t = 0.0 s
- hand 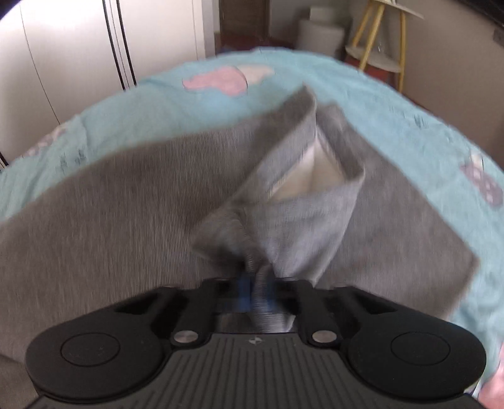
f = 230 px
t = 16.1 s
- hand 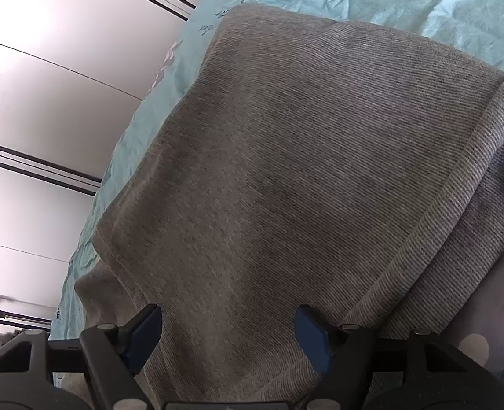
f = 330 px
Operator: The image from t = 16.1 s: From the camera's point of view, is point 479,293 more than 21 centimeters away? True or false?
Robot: false
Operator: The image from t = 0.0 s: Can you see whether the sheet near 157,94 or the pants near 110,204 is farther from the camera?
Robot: sheet
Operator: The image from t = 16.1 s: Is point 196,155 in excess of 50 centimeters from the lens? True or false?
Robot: false
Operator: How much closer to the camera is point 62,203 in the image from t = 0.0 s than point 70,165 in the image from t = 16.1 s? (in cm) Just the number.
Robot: 100.7
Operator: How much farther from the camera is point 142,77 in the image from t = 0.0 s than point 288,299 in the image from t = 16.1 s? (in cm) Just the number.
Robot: 73.7
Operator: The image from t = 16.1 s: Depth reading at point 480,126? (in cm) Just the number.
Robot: 9.6
